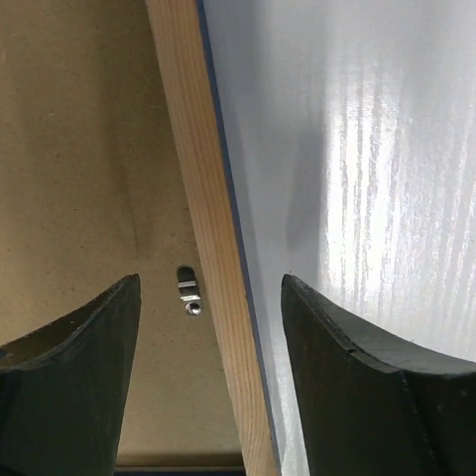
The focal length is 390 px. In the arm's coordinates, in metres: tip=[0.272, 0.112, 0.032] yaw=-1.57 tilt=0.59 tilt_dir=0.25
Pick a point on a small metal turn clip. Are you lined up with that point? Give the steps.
Small metal turn clip: at (187, 288)
Where the gripper would land: (209, 270)
Error right in the picture ≈ -0.011 m
Error up in the picture ≈ -0.013 m
Picture right, in the arm's axes = (cos(yaw), sin(yaw)) = (cos(-1.57), sin(-1.57)) = (0.001, -1.000)
Picture up, in the arm's axes = (-sin(yaw), cos(yaw)) = (1.000, 0.001)
Move = error right × picture right + error up × picture up = -0.011 × (0.001, -1.000) + (-0.013) × (1.000, 0.001) = (-0.013, 0.011) m
New position = tip + move = (0.272, 0.112) + (-0.013, 0.011) = (0.259, 0.123) m
Length of the move = √((-0.013)² + 0.011²) = 0.017 m
Lined up (within 0.02 m)? 0.017 < 0.02, so yes
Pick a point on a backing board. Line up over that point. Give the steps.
Backing board: at (20, 149)
Where the gripper would land: (209, 270)
Error right in the picture ≈ -0.078 m
Error up in the picture ≈ 0.044 m
Picture right, in the arm's axes = (cos(yaw), sin(yaw)) = (cos(-1.57), sin(-1.57)) = (0.001, -1.000)
Picture up, in the arm's axes = (-sin(yaw), cos(yaw)) = (1.000, 0.001)
Move = error right × picture right + error up × picture up = -0.078 × (0.001, -1.000) + 0.044 × (1.000, 0.001) = (0.044, 0.078) m
New position = tip + move = (0.272, 0.112) + (0.044, 0.078) = (0.316, 0.190) m
Length of the move = √(0.044² + 0.078²) = 0.090 m
Lined up to begin with (within 0.02 m)? 0.090 ≥ 0.02, so no
